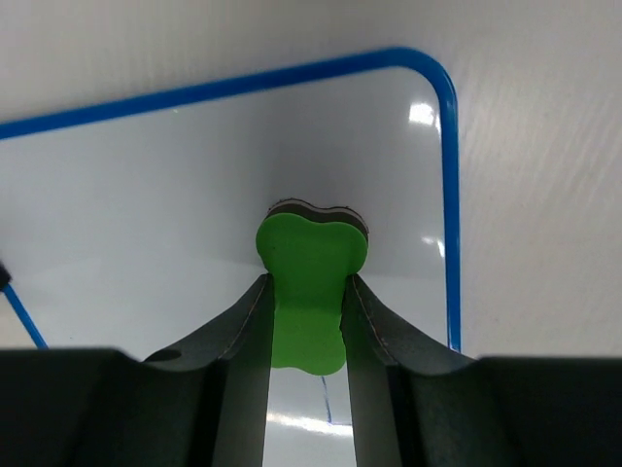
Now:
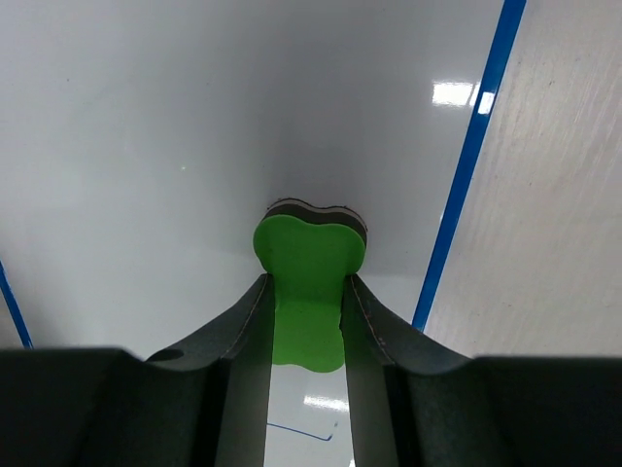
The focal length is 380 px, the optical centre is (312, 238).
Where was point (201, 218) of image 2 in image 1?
[204, 224]
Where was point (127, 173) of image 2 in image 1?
[131, 175]
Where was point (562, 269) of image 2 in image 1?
[550, 286]
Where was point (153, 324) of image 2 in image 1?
[141, 331]
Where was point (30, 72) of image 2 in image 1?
[36, 66]
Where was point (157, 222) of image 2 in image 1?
[158, 226]
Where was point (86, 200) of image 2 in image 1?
[82, 201]
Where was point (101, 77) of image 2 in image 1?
[113, 76]
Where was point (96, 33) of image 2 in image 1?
[113, 32]
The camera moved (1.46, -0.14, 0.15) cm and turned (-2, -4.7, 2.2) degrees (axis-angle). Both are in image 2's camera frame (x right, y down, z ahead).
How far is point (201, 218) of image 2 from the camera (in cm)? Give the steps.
Same point in image 1: (204, 224)
Lens distortion: small
Corrected for the turn = (204, 224) rotated by (2, 4.7, -2.2) degrees = (236, 215)
Parallax in x = 236 − 201 = 35 px
Pixels from centre = 236 − 312 = -76 px
Depth = (focal length × move right − pixels from centre × move ahead) ÷ parallax = (380 × 1.46 − (-76) × 0.15) ÷ 35 = (554.8 − (-11.4)) ÷ 35 = 566.2 ÷ 35 = 16.2 cm
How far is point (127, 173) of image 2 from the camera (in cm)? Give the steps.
Same point in image 1: (131, 175)
Lens distortion: small
Corrected for the turn = (131, 175) rotated by (2, 4.7, -2.2) degrees = (165, 170)
Parallax in x = 165 − 127 = 38 px
Pixels from centre = 165 − 312 = -147 px
Depth = (focal length × move right − pixels from centre × move ahead) ÷ parallax = (380 × 1.46 − (-147) × 0.15) ÷ 38 = (554.8 − (-22.05)) ÷ 38 = 576.85 ÷ 38 = 15.2 cm
